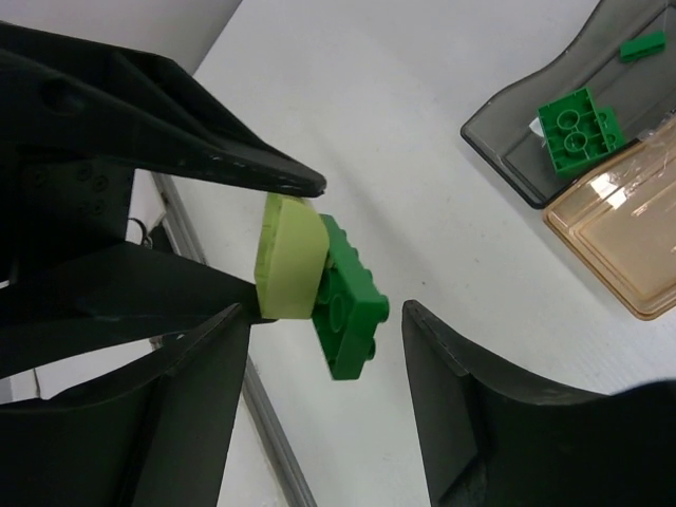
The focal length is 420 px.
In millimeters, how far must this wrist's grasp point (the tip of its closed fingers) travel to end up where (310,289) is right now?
10

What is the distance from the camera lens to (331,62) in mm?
445

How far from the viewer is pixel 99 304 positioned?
0.135 meters

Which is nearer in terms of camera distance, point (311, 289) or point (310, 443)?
point (311, 289)

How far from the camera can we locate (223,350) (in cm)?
11.5

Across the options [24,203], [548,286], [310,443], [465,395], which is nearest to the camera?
[465,395]

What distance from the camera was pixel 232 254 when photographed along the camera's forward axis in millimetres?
506

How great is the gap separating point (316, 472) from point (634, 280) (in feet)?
1.036

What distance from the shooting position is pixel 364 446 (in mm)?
371

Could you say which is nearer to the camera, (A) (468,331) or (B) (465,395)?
(B) (465,395)

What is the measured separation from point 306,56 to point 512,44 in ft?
0.751

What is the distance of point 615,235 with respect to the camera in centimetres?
27.7

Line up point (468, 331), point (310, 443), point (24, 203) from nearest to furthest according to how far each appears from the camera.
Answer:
point (24, 203) → point (468, 331) → point (310, 443)

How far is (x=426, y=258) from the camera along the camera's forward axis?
0.358 meters

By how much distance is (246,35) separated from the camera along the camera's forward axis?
534mm

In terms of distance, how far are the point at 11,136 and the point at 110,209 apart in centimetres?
7.0

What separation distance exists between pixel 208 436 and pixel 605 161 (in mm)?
250

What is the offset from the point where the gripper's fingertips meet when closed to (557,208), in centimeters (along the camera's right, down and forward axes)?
(13.6, -4.8, 10.0)

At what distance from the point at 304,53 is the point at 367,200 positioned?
0.201m

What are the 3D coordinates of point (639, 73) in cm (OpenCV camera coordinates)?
(20.3, -12.4, 28.0)

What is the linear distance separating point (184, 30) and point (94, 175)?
0.598 metres

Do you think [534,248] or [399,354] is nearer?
[534,248]

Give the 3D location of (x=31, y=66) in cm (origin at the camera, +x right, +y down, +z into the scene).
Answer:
(-7.0, -4.3, 9.3)

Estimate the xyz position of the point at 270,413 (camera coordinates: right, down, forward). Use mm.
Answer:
(-73, 166, 441)

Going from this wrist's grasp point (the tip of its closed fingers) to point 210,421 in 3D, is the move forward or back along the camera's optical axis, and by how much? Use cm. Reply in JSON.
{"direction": "back", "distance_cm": 4.6}

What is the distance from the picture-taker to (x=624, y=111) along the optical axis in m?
0.282

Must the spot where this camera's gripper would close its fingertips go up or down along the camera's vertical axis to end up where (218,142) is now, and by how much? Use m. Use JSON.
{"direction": "up", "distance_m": 0.056}
